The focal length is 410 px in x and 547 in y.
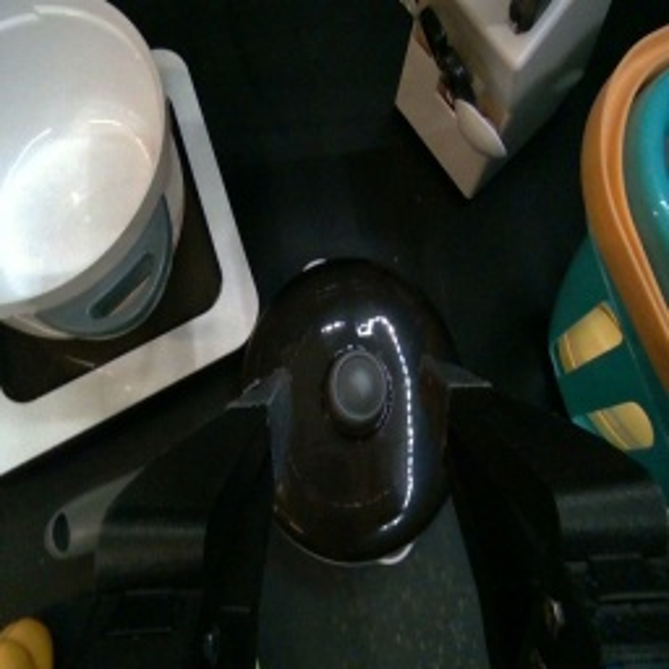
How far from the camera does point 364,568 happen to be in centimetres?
21.7

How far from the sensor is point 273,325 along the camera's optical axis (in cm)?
20.7

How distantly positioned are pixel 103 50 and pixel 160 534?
0.200m

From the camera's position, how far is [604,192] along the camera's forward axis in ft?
0.475

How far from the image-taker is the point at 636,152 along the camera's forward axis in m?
0.148

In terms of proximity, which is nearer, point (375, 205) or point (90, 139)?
point (90, 139)

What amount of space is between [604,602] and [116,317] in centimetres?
16.8

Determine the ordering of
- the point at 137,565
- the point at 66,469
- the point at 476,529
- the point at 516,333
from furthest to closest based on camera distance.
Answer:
1. the point at 516,333
2. the point at 66,469
3. the point at 476,529
4. the point at 137,565

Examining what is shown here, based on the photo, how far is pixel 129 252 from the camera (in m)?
0.165

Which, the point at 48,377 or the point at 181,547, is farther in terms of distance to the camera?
the point at 48,377

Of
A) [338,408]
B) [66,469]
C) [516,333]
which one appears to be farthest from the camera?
[516,333]

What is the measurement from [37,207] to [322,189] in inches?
6.35

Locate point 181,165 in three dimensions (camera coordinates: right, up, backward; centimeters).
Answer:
(-8.8, 7.1, -23.2)

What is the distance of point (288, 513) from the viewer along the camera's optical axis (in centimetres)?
18.8

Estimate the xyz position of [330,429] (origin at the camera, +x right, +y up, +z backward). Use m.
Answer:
(-0.003, -0.034, -0.190)

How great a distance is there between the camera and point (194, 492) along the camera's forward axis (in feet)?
0.255

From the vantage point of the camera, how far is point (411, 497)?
19.1 cm

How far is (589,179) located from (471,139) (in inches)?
2.09

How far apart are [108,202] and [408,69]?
0.620ft

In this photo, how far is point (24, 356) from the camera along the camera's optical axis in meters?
0.200

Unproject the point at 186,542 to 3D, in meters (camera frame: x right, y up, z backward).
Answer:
(-0.026, -0.027, -0.070)

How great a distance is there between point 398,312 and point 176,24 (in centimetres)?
24.2

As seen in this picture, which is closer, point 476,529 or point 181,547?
point 181,547
